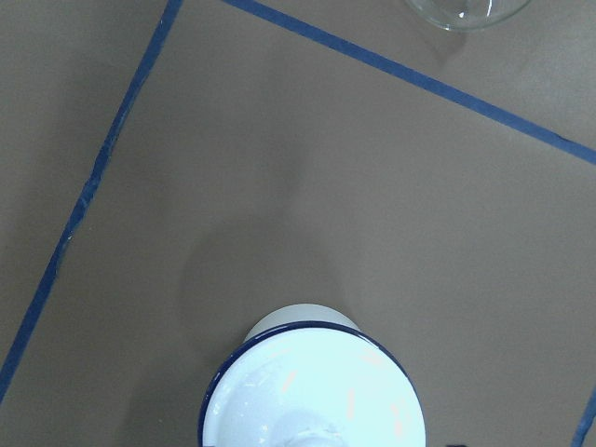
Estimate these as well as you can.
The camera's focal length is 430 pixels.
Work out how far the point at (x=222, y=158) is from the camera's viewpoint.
31.5 centimeters
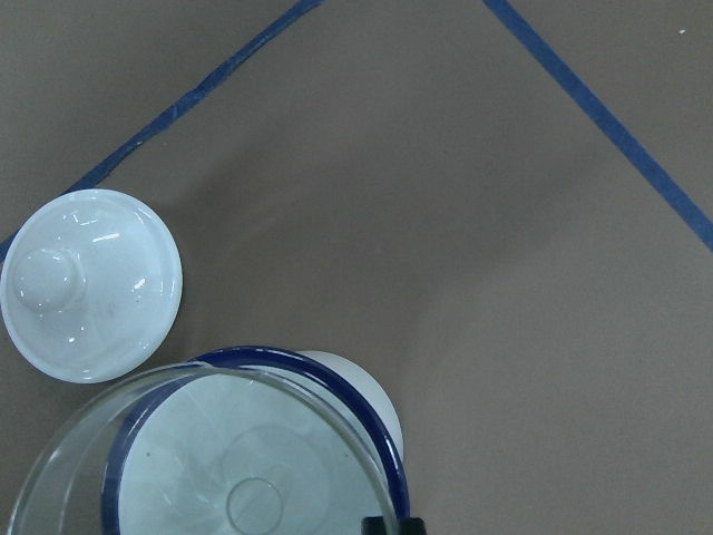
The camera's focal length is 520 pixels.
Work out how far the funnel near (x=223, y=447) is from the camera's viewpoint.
19.7 centimeters
